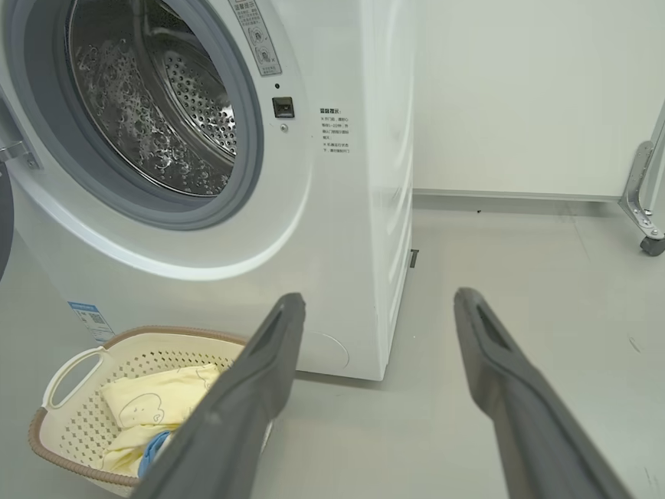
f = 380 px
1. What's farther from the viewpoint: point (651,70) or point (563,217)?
point (563,217)
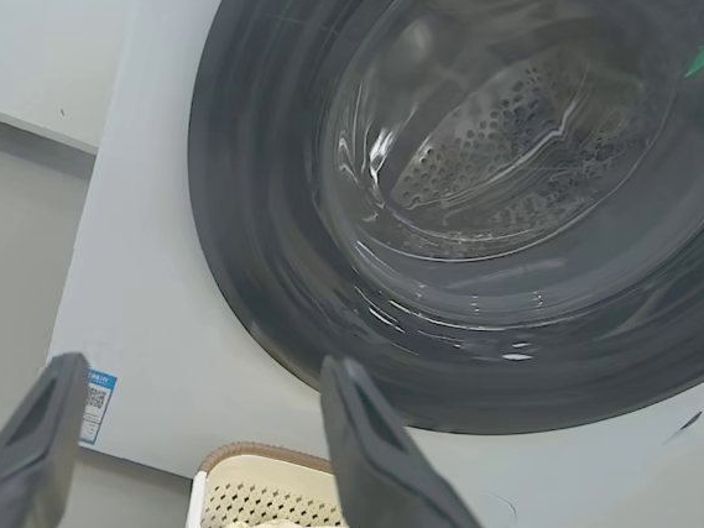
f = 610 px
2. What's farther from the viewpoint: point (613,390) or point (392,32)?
point (613,390)
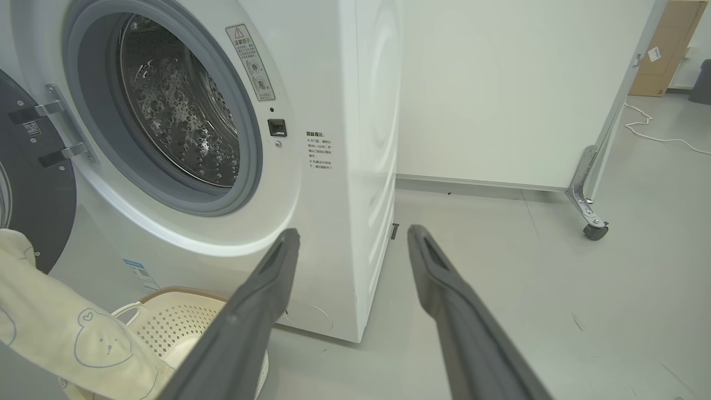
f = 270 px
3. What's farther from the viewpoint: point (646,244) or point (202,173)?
point (646,244)
